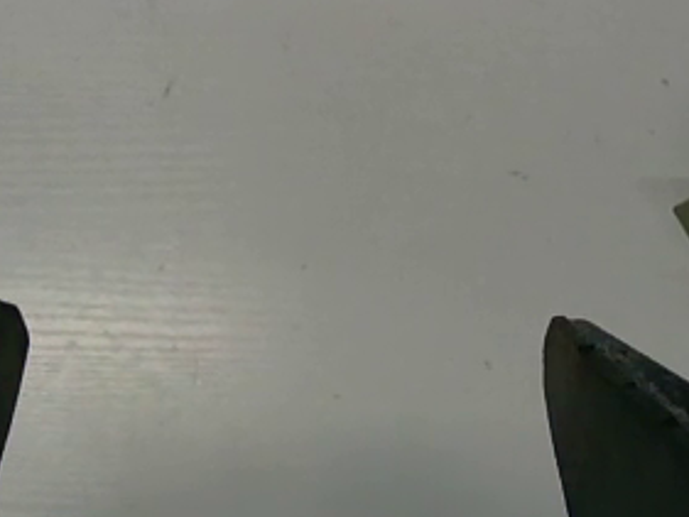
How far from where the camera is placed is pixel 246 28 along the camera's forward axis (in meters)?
0.380

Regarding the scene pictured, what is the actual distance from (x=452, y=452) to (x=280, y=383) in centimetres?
6.9

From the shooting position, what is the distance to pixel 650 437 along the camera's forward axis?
4.08 inches

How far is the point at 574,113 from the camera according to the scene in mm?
394

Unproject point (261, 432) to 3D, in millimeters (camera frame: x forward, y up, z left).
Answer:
(356, -64, 31)

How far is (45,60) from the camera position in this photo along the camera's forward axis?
0.367m

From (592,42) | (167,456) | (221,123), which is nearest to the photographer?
(167,456)

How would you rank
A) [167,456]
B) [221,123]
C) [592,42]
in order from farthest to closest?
1. [592,42]
2. [221,123]
3. [167,456]

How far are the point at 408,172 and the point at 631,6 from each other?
123 mm

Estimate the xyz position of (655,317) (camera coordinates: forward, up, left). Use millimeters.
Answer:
(385, -23, -123)

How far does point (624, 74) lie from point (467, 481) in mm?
178

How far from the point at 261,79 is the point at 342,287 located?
0.289 ft

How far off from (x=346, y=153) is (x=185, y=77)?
7.0 centimetres

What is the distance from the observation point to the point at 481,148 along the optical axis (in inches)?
15.21

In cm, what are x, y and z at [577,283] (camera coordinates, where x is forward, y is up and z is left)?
(38.3, -0.9, -9.1)

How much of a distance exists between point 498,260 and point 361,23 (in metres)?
0.110

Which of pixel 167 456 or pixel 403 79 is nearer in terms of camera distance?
pixel 167 456

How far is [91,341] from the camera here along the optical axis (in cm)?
35.2

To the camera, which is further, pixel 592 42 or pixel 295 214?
pixel 592 42

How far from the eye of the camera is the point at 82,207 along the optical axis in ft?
1.181

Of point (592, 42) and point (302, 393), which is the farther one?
point (592, 42)

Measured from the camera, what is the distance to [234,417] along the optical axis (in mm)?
355

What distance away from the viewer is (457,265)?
377 mm
